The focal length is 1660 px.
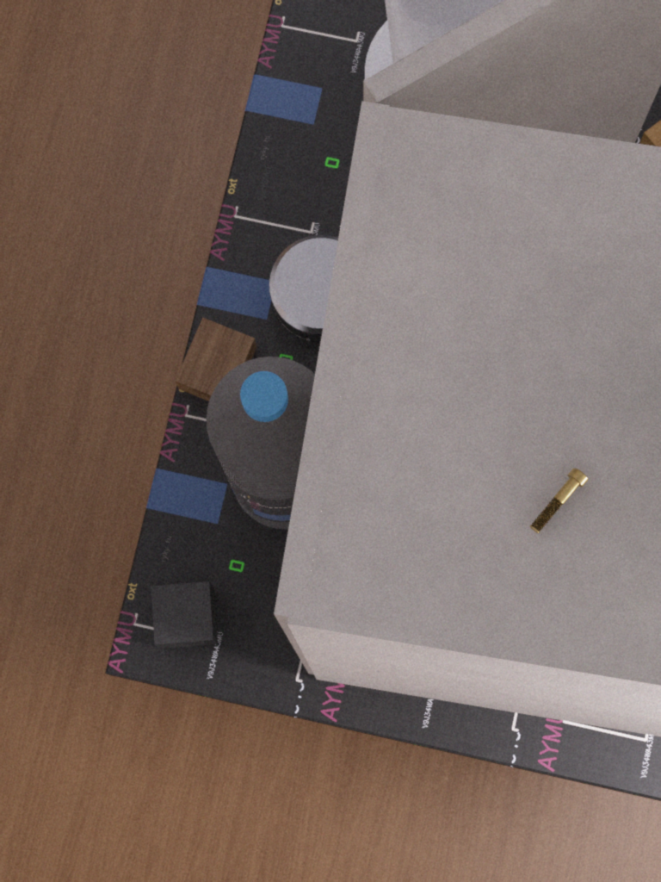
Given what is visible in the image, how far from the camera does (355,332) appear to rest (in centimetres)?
83.0

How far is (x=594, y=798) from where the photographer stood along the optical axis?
2.007 metres

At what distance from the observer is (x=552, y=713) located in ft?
4.087

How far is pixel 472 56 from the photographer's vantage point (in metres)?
0.871

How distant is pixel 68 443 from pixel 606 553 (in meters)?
1.377

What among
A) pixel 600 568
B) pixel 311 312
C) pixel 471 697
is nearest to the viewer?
pixel 600 568

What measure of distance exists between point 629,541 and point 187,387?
61.8 centimetres

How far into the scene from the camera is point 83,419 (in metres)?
2.108

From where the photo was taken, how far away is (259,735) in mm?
2028

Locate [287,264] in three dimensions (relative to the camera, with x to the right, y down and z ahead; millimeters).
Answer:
(-36, -145, 1366)

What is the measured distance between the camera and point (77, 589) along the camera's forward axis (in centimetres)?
206.6

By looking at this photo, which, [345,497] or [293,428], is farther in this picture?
[293,428]

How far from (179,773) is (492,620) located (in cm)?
128.7

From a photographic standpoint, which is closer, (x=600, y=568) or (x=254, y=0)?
(x=600, y=568)

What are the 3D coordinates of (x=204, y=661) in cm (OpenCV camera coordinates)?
(-10.2, 17.8, 134.0)

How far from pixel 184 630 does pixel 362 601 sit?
0.516m

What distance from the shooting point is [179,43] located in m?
2.202

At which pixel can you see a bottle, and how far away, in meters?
(262, 433), 1.091 meters
